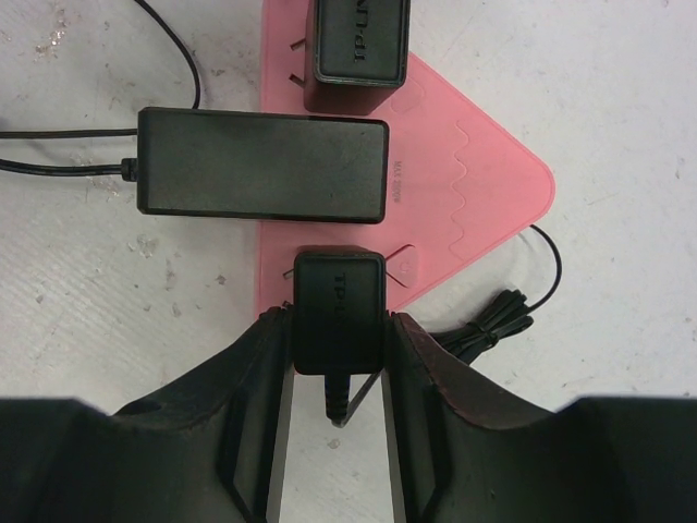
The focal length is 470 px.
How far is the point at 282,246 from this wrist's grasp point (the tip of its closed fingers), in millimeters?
46

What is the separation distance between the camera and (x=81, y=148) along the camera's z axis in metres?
0.182

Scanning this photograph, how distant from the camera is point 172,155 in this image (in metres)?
0.130

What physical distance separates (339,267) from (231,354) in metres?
0.042

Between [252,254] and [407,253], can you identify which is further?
[252,254]

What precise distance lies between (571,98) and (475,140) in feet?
0.319

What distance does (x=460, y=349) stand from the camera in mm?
233

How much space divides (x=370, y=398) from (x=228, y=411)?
0.532ft

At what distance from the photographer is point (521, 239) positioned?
0.791ft

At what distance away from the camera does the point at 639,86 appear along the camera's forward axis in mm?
253

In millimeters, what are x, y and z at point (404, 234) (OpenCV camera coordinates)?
(21, -10, 180)

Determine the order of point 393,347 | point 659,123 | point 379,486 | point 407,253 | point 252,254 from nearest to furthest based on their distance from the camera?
1. point 393,347
2. point 407,253
3. point 252,254
4. point 379,486
5. point 659,123

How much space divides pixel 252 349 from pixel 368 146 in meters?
0.067

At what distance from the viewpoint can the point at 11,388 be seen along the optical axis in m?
0.183

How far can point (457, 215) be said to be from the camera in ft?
0.594

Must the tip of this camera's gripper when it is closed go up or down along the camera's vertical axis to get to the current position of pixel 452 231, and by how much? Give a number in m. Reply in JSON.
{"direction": "up", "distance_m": 0.029}

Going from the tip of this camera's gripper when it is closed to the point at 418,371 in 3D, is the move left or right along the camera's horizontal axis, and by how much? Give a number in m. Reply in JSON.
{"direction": "right", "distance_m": 0.017}

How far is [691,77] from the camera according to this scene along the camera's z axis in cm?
26.2

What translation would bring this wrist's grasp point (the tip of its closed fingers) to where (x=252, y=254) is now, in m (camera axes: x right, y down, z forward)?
(-0.038, -0.021, 0.054)

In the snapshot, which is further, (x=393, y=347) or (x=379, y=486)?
(x=379, y=486)

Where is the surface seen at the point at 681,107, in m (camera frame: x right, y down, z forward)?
(0.186, -0.086, 0.262)

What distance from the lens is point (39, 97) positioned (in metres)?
0.176

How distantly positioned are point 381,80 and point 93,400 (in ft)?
0.551

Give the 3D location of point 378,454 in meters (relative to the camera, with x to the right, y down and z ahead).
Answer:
(0.015, 0.094, 0.230)

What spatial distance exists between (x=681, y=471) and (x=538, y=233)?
0.228 meters

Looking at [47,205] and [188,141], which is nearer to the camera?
[188,141]

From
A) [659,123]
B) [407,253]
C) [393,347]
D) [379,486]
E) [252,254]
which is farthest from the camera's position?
[659,123]
